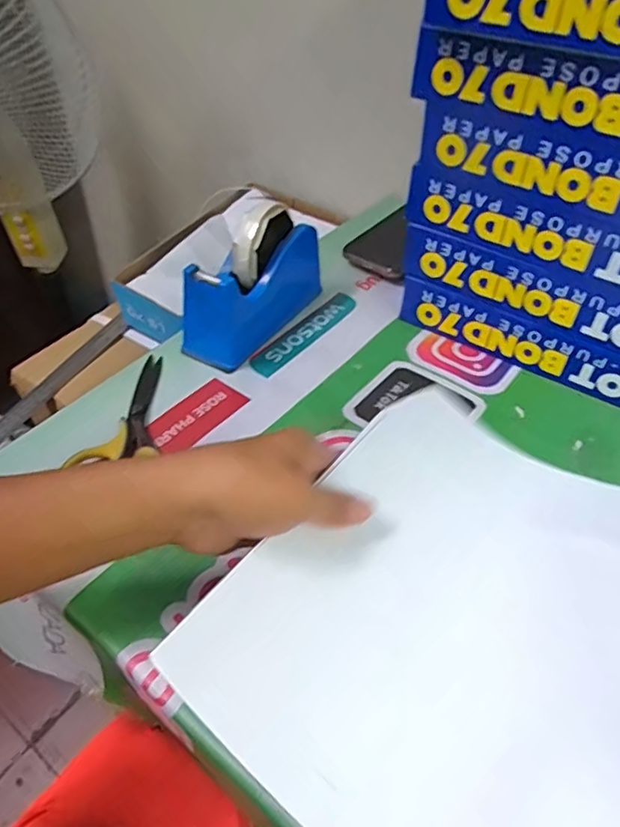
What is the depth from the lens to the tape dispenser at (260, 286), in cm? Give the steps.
Edges: (182, 351), (316, 231)
Actual size across the line of sight ≈ 16.2 cm
Apparent size = √((316 − 182)² + (351 − 231)²) = 180 px
Focal length ≈ 580 px
Depth = focal length × actual size ÷ apparent size = 580 × 16.2 ÷ 180 = 52.2 cm
